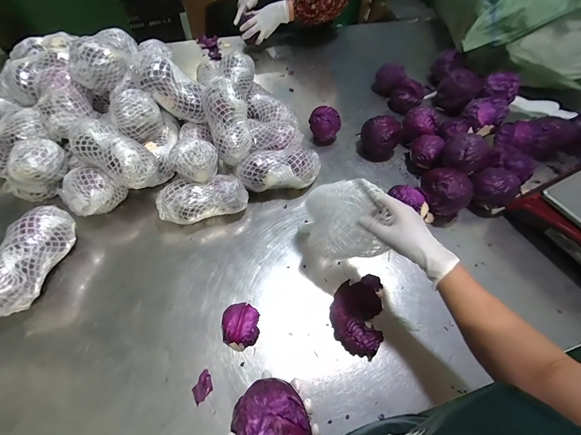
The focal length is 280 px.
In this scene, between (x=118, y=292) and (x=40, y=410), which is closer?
(x=40, y=410)

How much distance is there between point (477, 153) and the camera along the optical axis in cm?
60.7

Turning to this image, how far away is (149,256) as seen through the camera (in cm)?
59.3

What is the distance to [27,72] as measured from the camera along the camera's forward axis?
2.033 ft

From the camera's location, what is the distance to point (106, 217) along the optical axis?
63.4 centimetres

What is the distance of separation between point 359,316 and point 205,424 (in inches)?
12.02

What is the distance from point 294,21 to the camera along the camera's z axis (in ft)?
3.111

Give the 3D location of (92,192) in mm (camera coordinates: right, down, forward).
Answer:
(-392, -50, 550)

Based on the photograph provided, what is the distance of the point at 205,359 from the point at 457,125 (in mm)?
785

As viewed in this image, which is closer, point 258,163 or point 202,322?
point 202,322

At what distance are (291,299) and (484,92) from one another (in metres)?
0.825

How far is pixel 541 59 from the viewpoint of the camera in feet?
2.836

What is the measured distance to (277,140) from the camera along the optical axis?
2.168 ft

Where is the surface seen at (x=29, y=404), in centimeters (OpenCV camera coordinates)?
(-40.8, 29.3, 43.5)

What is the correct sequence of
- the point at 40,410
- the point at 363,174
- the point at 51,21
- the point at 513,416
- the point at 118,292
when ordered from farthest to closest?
1. the point at 51,21
2. the point at 363,174
3. the point at 118,292
4. the point at 40,410
5. the point at 513,416

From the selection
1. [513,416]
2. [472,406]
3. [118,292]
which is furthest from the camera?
[118,292]

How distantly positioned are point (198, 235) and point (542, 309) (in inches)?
28.62

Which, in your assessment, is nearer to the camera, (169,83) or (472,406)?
(472,406)

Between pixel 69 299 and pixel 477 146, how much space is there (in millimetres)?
884

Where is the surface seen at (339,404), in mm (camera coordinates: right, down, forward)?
(80, 304, 451)

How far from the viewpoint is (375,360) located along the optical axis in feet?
1.599

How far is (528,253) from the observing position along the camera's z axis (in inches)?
24.00

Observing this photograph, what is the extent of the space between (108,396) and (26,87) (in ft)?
2.233
